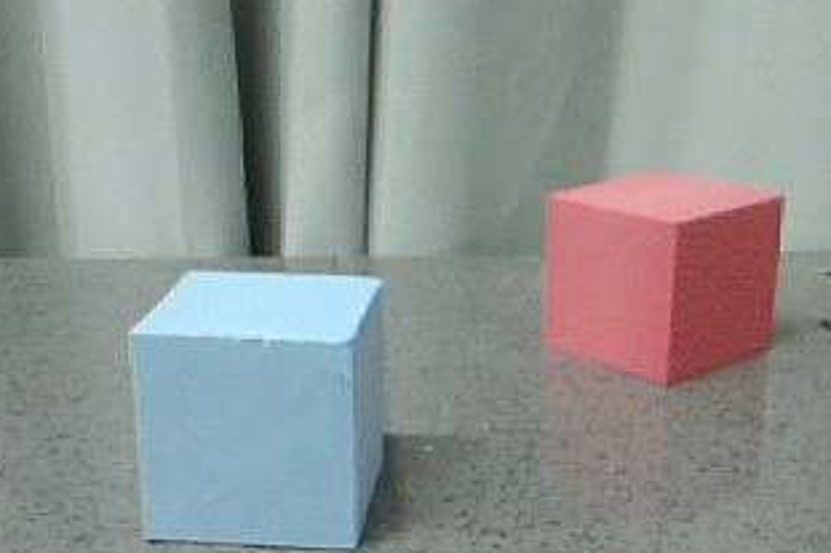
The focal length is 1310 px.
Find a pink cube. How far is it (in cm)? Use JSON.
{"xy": [663, 260], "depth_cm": 45.2}
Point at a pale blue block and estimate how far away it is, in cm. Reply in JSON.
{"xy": [255, 364], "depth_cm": 34.3}
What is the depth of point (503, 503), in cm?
38.5
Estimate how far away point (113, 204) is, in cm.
64.5
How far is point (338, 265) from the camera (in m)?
0.623
